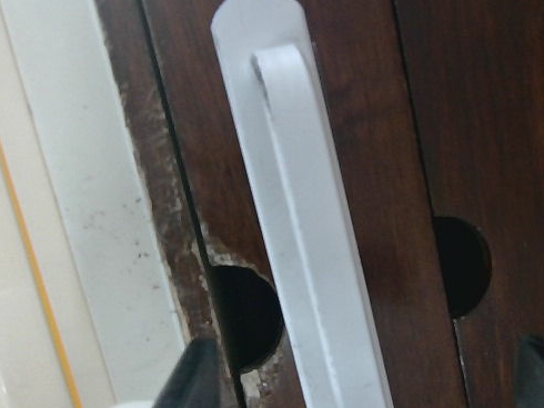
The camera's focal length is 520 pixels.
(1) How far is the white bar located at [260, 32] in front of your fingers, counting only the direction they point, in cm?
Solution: Something like 2 cm.
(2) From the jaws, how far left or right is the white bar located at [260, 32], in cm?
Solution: 3 cm left, more or less.
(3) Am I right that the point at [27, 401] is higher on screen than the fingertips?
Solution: No.
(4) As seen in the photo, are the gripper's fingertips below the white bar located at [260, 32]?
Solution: Yes.
